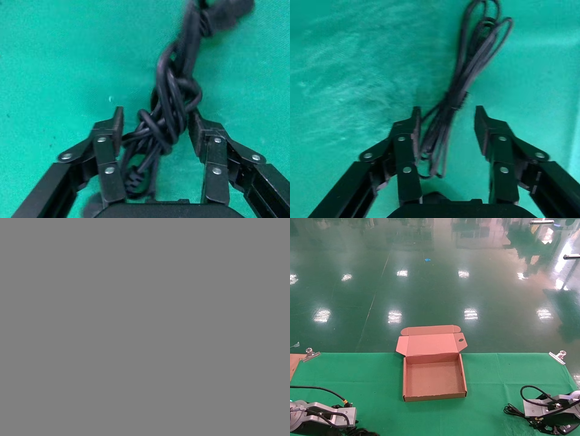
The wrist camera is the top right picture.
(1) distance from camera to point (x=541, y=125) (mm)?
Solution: 182
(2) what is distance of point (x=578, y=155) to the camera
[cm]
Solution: 19.2
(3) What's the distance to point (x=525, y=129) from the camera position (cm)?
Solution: 18.2
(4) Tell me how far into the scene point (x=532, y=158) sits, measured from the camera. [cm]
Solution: 10.5
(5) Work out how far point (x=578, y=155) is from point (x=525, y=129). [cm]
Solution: 6.4
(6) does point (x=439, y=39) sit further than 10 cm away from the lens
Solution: Yes.
